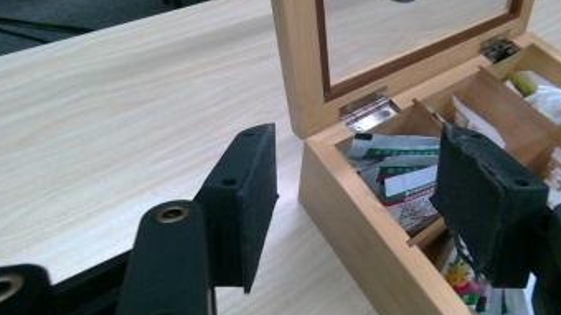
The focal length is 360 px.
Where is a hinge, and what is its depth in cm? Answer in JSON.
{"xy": [370, 111], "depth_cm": 22.6}
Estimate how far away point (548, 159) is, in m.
0.23
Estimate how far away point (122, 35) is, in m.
0.35
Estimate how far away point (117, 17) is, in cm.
131.8
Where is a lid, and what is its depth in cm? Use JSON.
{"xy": [388, 17], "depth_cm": 22.0}
